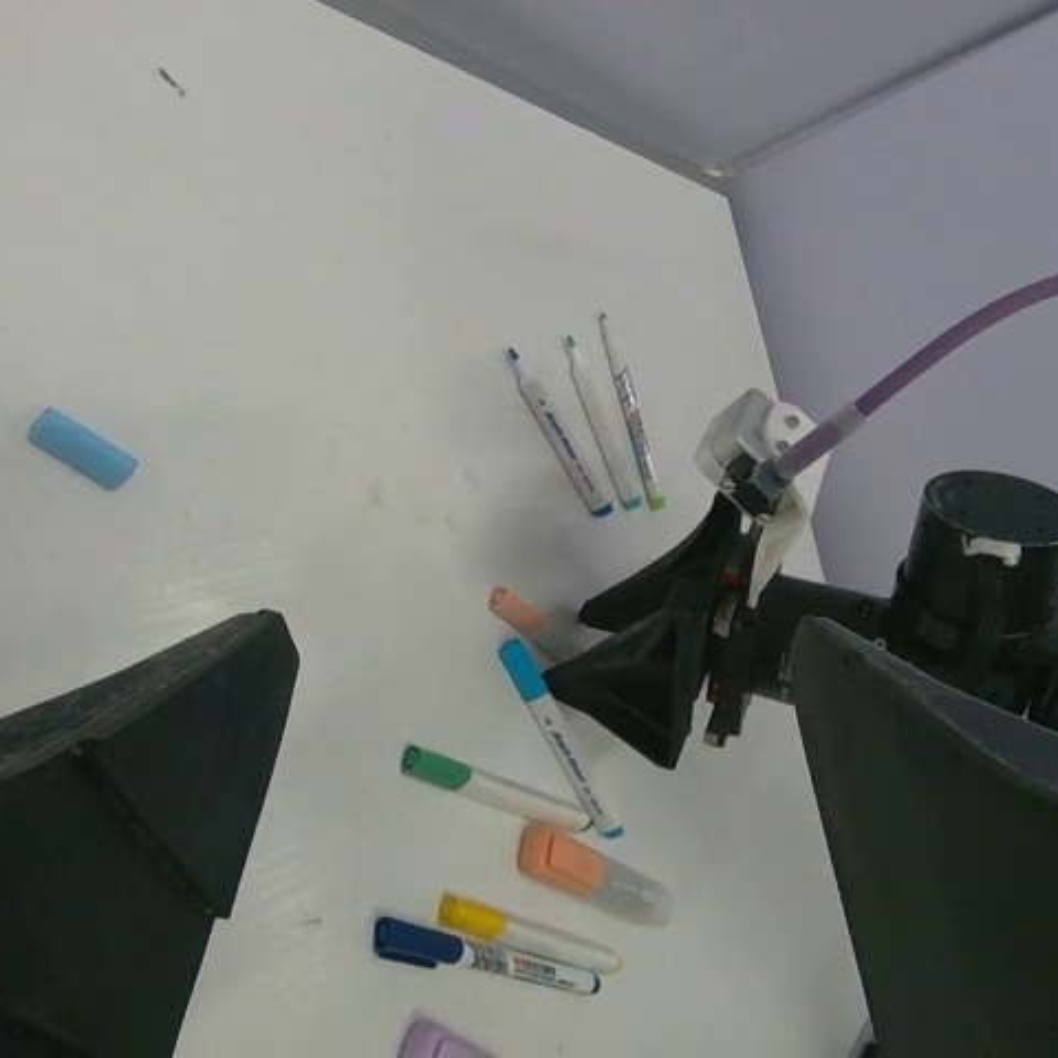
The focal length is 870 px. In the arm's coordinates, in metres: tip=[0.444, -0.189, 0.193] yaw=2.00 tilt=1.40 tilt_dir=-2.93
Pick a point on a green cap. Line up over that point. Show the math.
Green cap: at (426, 765)
Where the gripper would land: (63, 737)
Gap right in the image ≈ 0.142 m
Gap up in the image ≈ 0.010 m (measured parallel to the ground, though from here the point appears below the landing spot)
Image right, in the arm's axes = (cos(yaw), sin(yaw)) = (cos(2.00), sin(2.00)) = (-0.416, 0.909)
Image up, in the arm's axes = (-sin(yaw), cos(yaw)) = (-0.909, -0.416)
Move = gap right · image right + gap up · image up = 0.142 · (-0.416, 0.909) + 0.010 · (-0.909, -0.416) = (-0.068, 0.125) m
Goal = tip + move = (0.444, -0.189) + (-0.068, 0.125) = (0.376, -0.064) m
Distance to move = √((-0.068)² + 0.125²) = 0.142 m
Lined up before the move (within 0.02 m)? 0.142 ≥ 0.02, so no
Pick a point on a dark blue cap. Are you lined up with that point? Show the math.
Dark blue cap: at (402, 942)
Where the gripper would land: (63, 737)
Gap right in the image ≈ 0.136 m
Gap up in the image ≈ -0.058 m
Image right, in the arm's axes = (cos(yaw), sin(yaw)) = (cos(2.00), sin(2.00)) = (-0.416, 0.909)
Image up, in the arm's axes = (-sin(yaw), cos(yaw)) = (-0.909, -0.416)
Move = gap right · image right + gap up · image up = 0.136 · (-0.416, 0.909) + (-0.058) · (-0.909, -0.416) = (-0.004, 0.148) m
Goal = tip + move = (0.444, -0.189) + (-0.004, 0.148) = (0.440, -0.041) m
Distance to move = √((-0.004)² + 0.148²) = 0.148 m
Lined up (within 0.02 m)? 0.148 ≥ 0.02, so no
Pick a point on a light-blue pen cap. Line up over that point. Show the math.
Light-blue pen cap: at (514, 651)
Where the gripper would land: (63, 737)
Gap right in the image ≈ 0.194 m
Gap up in the image ≈ 0.071 m
Image right, in the arm's axes = (cos(yaw), sin(yaw)) = (cos(2.00), sin(2.00)) = (-0.416, 0.909)
Image up, in the arm's axes = (-sin(yaw), cos(yaw)) = (-0.909, -0.416)
Move = gap right · image right + gap up · image up = 0.194 · (-0.416, 0.909) + 0.071 · (-0.909, -0.416) = (-0.145, 0.147) m
Goal = tip + move = (0.444, -0.189) + (-0.145, 0.147) = (0.299, -0.042) m
Distance to move = √((-0.145)² + 0.147²) = 0.206 m
Lined up before the move (within 0.02 m)? 0.206 ≥ 0.02, so no
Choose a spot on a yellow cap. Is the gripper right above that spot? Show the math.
Yellow cap: at (459, 913)
Where the gripper would land: (63, 737)
Gap right in the image ≈ 0.166 m
Gap up in the image ≈ -0.048 m
Image right, in the arm's axes = (cos(yaw), sin(yaw)) = (cos(2.00), sin(2.00)) = (-0.416, 0.909)
Image up, in the arm's axes = (-sin(yaw), cos(yaw)) = (-0.909, -0.416)
Move = gap right · image right + gap up · image up = 0.166 · (-0.416, 0.909) + (-0.048) · (-0.909, -0.416) = (-0.025, 0.171) m
Goal = tip + move = (0.444, -0.189) + (-0.025, 0.171) = (0.419, -0.018) m
Distance to move = √((-0.025)² + 0.171²) = 0.173 m
Lined up (within 0.02 m)? 0.173 ≥ 0.02, so no
